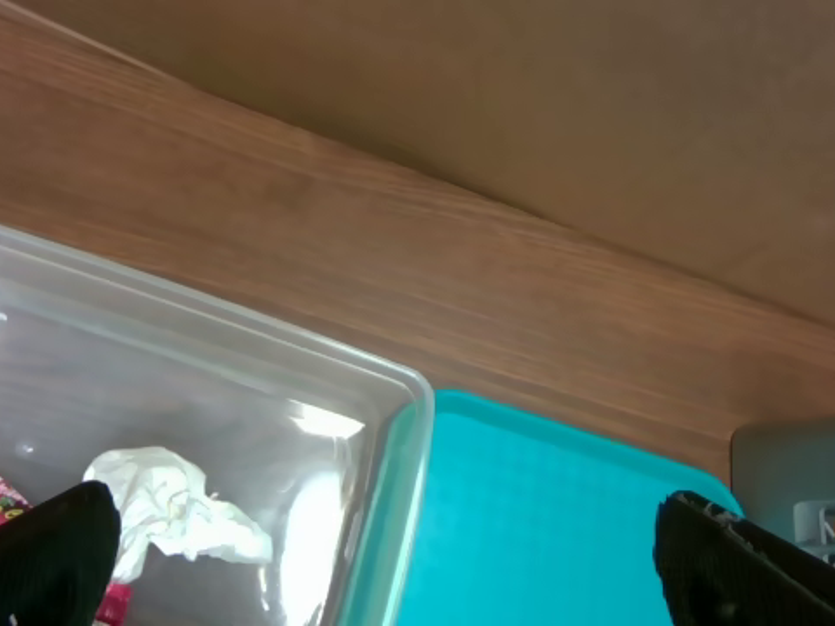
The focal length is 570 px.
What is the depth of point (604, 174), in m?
0.463
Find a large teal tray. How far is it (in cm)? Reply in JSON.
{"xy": [545, 496], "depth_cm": 42.6}
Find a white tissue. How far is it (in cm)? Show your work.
Pixel: (173, 519)
Opposite edges: (169, 451), (184, 556)
Span in the image = sqrt((184 - 169)^2 + (556 - 451)^2) = 106 px
True span ≈ 5.9 cm
Distance from the camera = focal length * true span / span in the image = 570 * 5.9 / 106 = 31.7 cm
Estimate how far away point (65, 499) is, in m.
0.083
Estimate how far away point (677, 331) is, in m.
0.526
